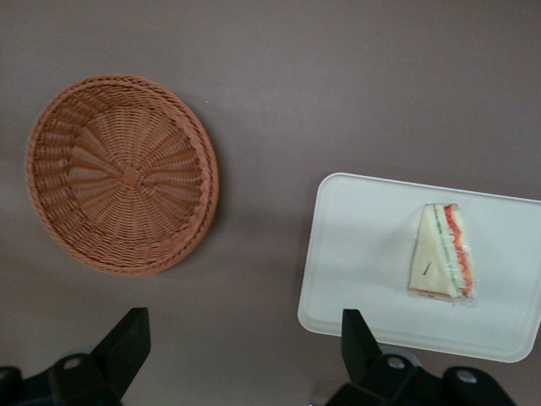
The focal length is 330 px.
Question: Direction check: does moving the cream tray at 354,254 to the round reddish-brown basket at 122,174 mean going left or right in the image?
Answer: left

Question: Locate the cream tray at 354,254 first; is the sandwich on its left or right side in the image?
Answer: right

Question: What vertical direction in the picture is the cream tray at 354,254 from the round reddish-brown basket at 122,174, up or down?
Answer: down

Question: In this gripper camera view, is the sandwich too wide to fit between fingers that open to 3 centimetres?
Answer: Yes.

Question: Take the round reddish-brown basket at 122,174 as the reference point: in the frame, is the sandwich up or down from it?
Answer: down

